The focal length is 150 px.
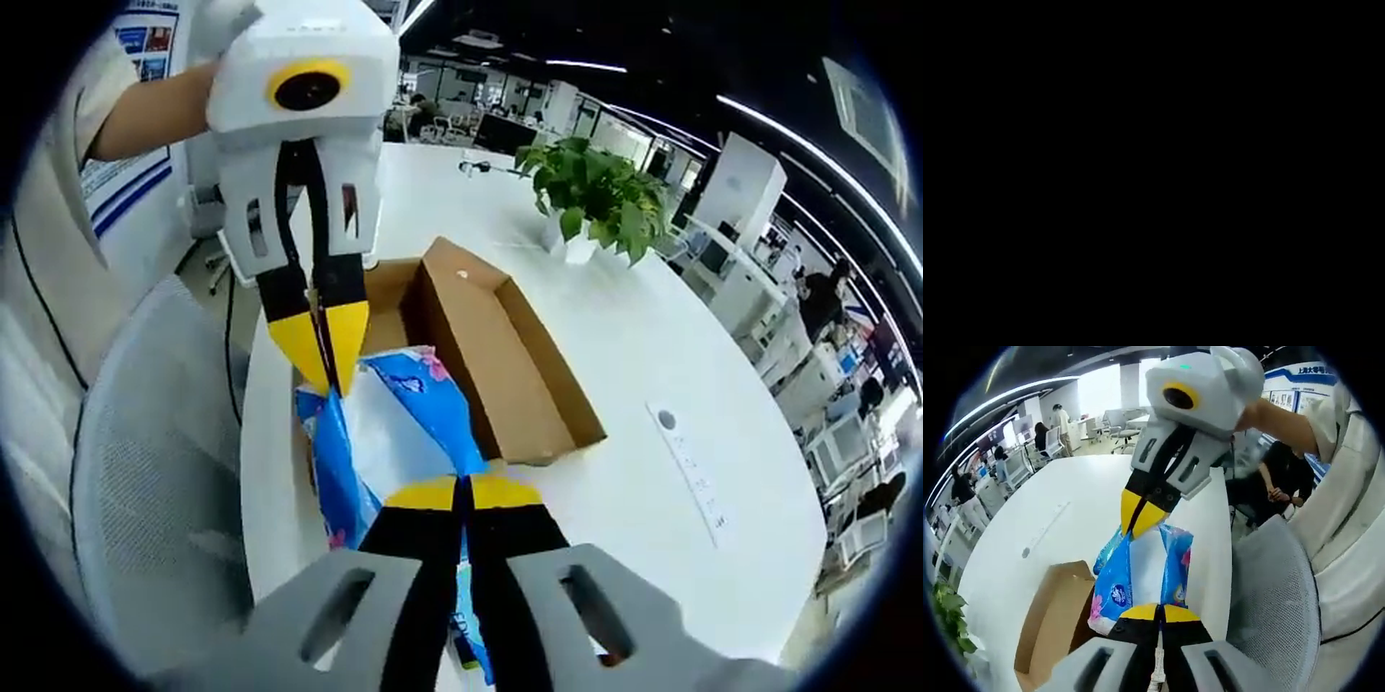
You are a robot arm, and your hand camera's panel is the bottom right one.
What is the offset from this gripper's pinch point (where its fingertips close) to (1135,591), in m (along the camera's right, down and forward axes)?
(-0.021, 0.000, 0.001)

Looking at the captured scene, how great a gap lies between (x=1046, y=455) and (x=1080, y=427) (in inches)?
68.91

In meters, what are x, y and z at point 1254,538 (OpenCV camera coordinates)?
(0.226, 0.011, 0.323)

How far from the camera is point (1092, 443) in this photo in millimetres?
3199

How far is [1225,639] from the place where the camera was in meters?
0.235

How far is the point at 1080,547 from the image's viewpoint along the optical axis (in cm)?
36.9

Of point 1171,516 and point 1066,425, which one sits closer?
point 1171,516

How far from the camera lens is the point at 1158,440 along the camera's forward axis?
0.120 meters

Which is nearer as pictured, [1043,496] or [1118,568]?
[1118,568]

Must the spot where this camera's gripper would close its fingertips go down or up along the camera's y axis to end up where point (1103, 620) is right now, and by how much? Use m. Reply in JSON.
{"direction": "down", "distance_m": 0.026}

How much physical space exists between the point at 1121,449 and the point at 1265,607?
3.189 m

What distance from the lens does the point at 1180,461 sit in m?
0.121

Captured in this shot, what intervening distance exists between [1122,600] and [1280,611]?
0.279 meters

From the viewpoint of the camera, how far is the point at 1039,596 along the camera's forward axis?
0.236 metres

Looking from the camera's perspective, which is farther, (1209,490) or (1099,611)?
(1209,490)

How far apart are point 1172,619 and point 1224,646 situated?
38 mm

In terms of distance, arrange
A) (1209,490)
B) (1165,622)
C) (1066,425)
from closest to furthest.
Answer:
1. (1165,622)
2. (1209,490)
3. (1066,425)

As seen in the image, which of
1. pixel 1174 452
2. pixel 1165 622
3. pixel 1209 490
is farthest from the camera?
pixel 1209 490

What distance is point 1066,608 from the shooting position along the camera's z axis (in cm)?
21.3

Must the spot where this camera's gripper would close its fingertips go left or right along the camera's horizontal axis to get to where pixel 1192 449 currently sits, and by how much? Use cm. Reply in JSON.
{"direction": "right", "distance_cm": 3.0}

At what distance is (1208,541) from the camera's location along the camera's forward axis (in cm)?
39.0

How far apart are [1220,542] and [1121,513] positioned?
1.041 feet

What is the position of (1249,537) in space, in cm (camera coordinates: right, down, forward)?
(22.3, 0.8, 33.9)

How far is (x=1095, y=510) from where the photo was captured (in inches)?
18.21

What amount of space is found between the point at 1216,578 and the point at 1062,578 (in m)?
0.354

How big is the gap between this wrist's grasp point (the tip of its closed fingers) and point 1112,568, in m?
0.047

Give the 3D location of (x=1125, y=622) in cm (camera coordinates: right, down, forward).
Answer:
(-2.1, 5.2, 7.6)
